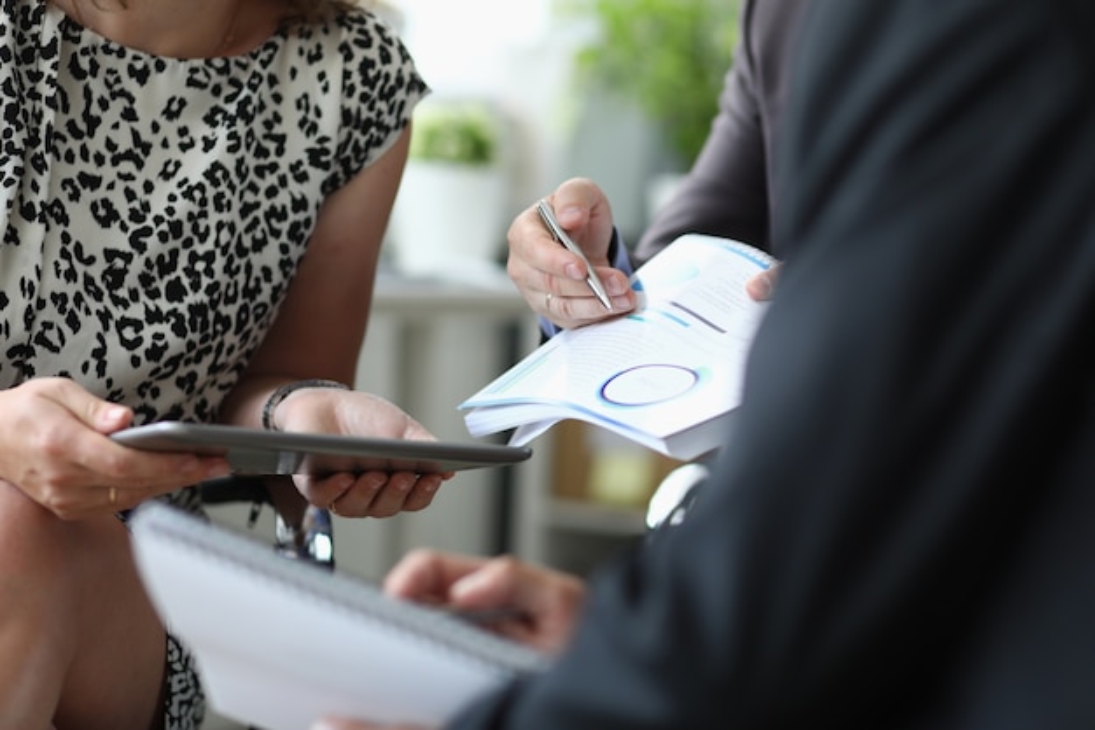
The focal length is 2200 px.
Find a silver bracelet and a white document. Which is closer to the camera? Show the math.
Silver bracelet: pixel (291, 391), depth ~ 154.5 cm
White document: pixel (642, 357), depth ~ 138.1 cm
Depths: 138.1 < 154.5
Closer to the camera: white document
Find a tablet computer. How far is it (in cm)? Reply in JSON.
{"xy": [313, 449], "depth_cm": 118.2}
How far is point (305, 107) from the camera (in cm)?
162.0
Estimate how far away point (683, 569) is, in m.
0.944
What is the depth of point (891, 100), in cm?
93.9
